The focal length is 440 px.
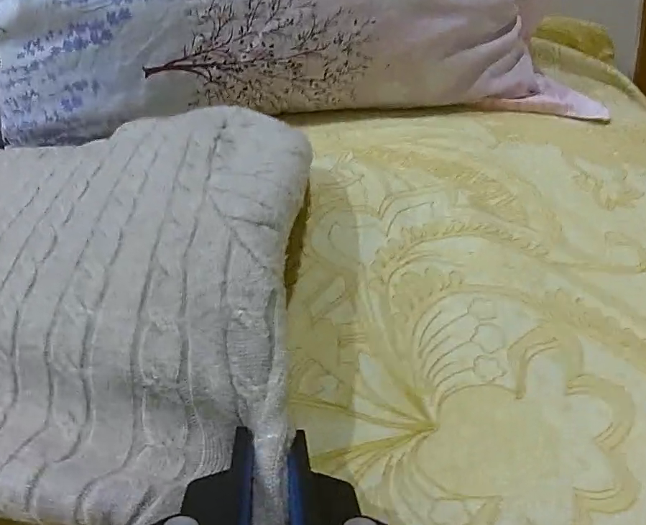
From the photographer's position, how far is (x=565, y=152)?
0.251 metres

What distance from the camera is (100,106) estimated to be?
260 mm

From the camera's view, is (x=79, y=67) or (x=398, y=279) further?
(x=79, y=67)

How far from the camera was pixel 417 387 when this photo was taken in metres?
0.142

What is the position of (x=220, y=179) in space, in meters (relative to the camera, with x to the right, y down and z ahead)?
(-0.037, -0.031, 0.157)

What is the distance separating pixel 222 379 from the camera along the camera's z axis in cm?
10.5

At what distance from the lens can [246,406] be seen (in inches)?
4.12

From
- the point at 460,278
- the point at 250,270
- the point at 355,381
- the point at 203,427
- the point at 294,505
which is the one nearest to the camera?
the point at 294,505

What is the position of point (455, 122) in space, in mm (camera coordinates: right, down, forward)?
(90, -96, 278)

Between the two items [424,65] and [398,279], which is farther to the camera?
[424,65]

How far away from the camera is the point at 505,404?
0.441 feet

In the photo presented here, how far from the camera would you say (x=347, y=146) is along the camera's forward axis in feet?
0.858

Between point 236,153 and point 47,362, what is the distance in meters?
0.107

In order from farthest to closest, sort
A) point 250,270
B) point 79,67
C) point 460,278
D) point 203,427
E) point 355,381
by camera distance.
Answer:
point 79,67, point 460,278, point 355,381, point 250,270, point 203,427

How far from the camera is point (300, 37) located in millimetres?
244

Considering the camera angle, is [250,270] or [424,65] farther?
[424,65]

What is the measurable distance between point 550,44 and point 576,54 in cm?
3.2

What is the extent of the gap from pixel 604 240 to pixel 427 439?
0.471 feet

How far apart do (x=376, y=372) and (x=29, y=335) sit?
0.114 meters

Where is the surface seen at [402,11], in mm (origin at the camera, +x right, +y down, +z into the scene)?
(52, -155, 237)

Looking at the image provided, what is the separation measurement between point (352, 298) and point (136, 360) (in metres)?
0.091

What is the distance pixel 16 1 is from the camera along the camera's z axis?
216mm

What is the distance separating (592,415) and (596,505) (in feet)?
0.107
